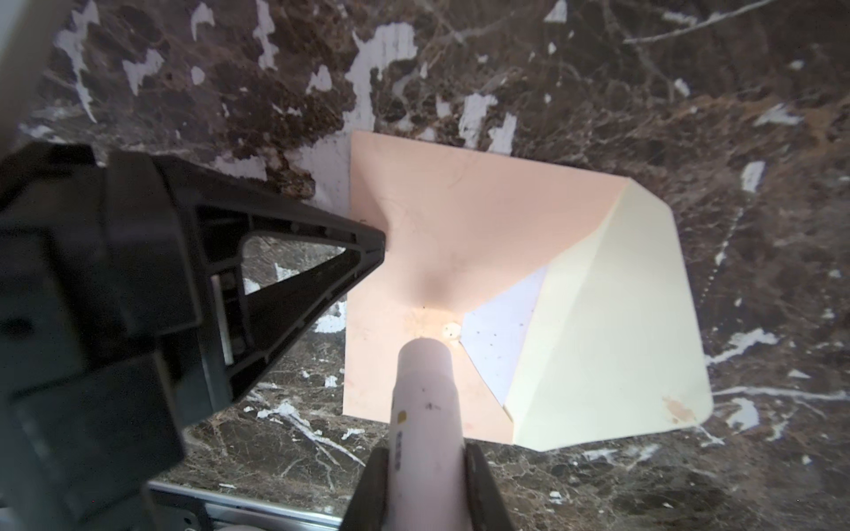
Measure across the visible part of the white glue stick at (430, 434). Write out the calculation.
Actual size ≈ 2.2 cm
Opposite edges: (389, 434), (462, 434)
Apparent size = 462 - 389 = 73 px
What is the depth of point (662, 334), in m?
0.147
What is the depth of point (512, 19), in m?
0.101
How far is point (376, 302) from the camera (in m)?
0.156
